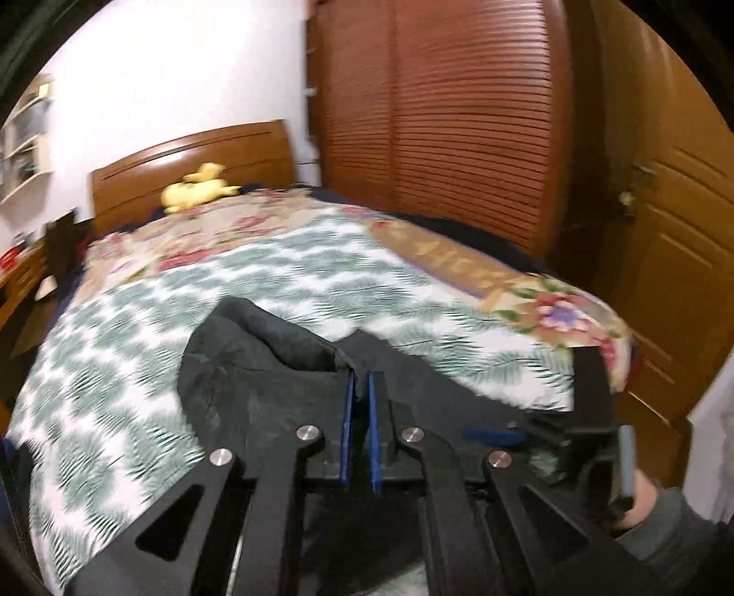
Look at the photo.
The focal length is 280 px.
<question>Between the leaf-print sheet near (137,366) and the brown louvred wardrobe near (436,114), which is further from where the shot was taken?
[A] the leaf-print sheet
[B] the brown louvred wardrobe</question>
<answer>B</answer>
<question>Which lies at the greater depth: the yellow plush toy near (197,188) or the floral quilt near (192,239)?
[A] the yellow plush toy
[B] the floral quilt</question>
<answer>A</answer>
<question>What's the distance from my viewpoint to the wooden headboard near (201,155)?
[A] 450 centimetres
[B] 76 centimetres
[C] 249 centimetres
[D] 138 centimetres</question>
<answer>D</answer>
